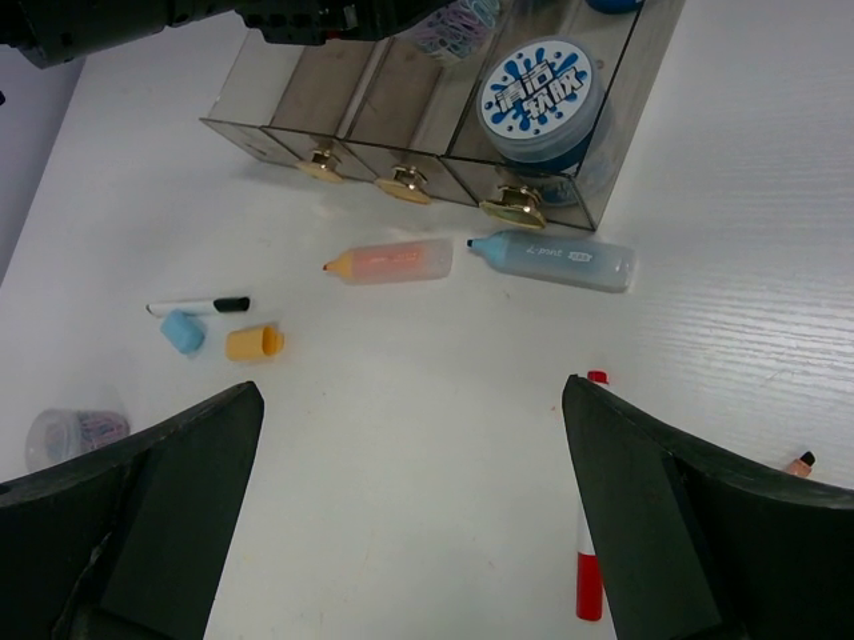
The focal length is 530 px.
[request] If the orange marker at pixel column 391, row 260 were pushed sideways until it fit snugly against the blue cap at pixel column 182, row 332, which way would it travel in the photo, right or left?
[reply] Left
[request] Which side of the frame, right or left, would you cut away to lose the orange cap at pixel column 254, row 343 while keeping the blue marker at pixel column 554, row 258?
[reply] Left
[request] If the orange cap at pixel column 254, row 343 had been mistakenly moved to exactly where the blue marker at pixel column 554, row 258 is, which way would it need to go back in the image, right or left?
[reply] Left
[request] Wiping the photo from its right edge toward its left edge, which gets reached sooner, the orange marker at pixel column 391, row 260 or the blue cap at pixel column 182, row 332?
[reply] The orange marker
